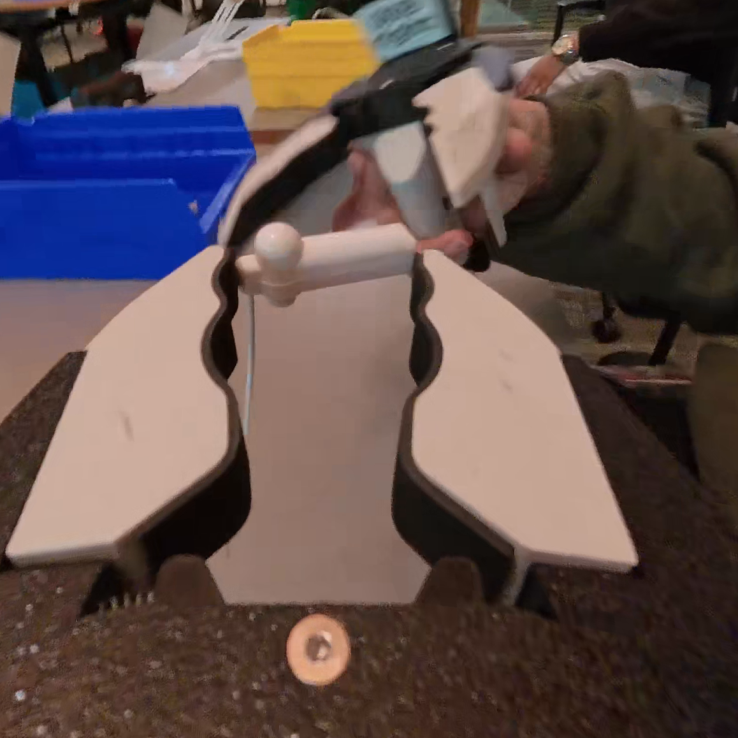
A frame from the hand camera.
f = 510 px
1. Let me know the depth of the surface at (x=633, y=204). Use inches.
About 12.0 in from the camera.
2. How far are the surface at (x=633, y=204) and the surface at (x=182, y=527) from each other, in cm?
Roughly 31.8 cm in a straight line.
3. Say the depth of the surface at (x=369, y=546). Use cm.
27.7 cm, roughly.
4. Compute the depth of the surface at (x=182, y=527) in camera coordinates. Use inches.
2.7 in.
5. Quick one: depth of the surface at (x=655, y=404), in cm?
It's 37.5 cm away.
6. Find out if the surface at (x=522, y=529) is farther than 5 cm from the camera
yes
